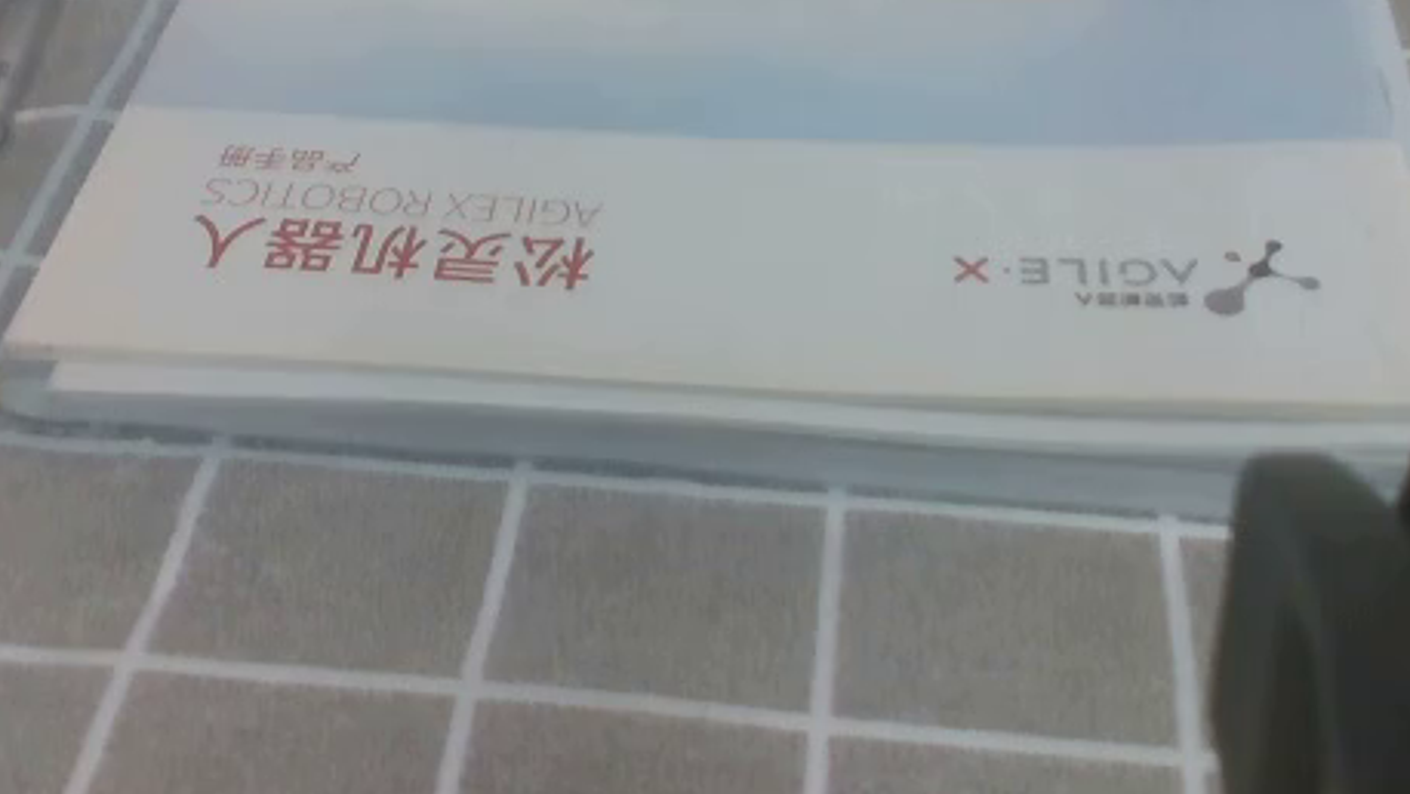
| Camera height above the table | 21.5cm |
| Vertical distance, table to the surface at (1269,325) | 2.1cm |
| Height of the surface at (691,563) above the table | 0.0cm |
